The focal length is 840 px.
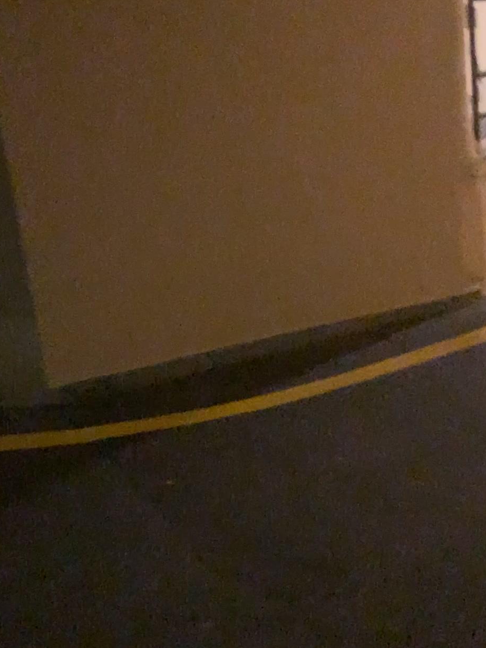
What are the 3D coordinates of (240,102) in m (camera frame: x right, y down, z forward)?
(-0.01, -1.17, 4.41)

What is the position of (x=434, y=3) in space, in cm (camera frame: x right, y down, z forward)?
(112, -187, 489)

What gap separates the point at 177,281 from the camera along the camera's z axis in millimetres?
4462

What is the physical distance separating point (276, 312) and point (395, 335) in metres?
0.67

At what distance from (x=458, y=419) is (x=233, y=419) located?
3.25 ft

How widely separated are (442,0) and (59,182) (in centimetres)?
255

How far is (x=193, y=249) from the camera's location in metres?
4.47

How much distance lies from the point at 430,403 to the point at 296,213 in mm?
1477

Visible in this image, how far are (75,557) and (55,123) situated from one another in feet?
6.98

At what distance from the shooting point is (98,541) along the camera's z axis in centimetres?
293

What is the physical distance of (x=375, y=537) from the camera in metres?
2.75

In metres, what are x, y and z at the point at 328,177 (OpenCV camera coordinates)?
(0.48, -0.83, 4.74)

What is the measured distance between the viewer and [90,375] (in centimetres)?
435

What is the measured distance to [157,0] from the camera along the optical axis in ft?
13.4

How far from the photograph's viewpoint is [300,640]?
7.58ft

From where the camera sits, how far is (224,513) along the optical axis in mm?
3027

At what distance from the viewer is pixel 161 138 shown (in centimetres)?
426

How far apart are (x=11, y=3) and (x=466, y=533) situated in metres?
2.98
